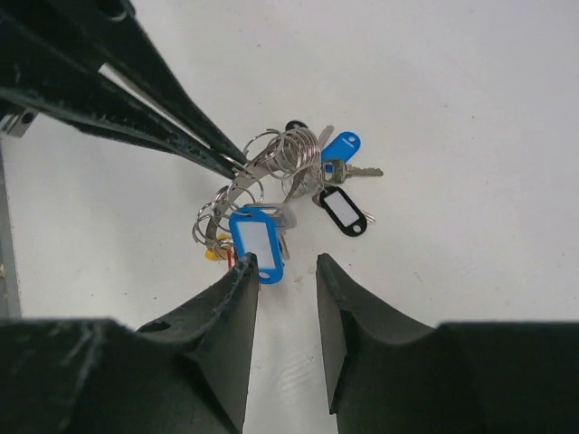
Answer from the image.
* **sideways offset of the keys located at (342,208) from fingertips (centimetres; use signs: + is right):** 4.3
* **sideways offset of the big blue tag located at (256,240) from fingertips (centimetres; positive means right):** -1.4
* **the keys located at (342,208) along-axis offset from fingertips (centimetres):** 10.6
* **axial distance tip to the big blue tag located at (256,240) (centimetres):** 1.5
